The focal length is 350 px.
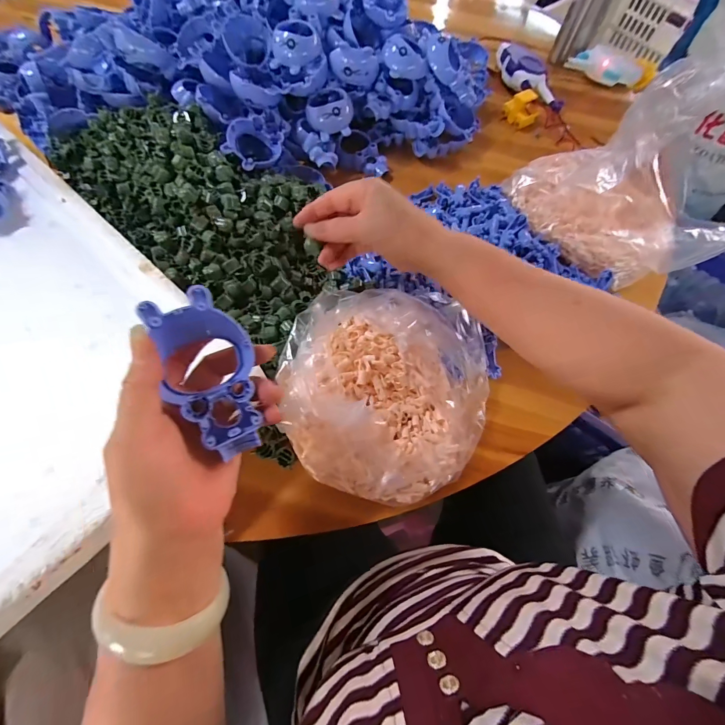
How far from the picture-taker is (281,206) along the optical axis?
0.41m

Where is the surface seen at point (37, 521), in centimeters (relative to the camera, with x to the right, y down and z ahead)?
(-24.7, 12.1, 26.9)

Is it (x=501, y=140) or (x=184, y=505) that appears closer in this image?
(x=184, y=505)

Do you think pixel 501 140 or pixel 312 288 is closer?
pixel 312 288

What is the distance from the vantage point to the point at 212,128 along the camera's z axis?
43.0 centimetres

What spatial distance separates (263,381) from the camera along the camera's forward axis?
0.23 m

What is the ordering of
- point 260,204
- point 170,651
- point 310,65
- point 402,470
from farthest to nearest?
point 310,65, point 260,204, point 402,470, point 170,651

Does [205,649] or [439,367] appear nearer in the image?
[205,649]

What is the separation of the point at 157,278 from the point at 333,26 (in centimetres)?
39.2

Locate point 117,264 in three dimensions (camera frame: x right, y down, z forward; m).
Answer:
(-0.240, -0.096, 0.346)

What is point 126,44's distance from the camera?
0.43 metres

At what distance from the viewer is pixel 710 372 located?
23.7cm

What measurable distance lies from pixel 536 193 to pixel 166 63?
1.659ft

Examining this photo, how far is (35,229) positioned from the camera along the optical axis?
1.239ft

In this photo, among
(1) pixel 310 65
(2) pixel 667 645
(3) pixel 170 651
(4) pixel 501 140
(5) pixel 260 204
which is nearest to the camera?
(2) pixel 667 645

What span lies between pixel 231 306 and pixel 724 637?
1.329 ft

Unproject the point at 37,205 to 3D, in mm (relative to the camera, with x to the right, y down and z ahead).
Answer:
(-363, -175, 393)

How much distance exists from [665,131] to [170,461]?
1.798ft

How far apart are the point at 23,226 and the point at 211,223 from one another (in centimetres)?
20.8

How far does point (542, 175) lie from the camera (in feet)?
1.46

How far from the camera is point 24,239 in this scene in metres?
0.37

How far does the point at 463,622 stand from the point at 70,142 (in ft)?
2.09

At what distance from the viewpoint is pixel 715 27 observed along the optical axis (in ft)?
2.56
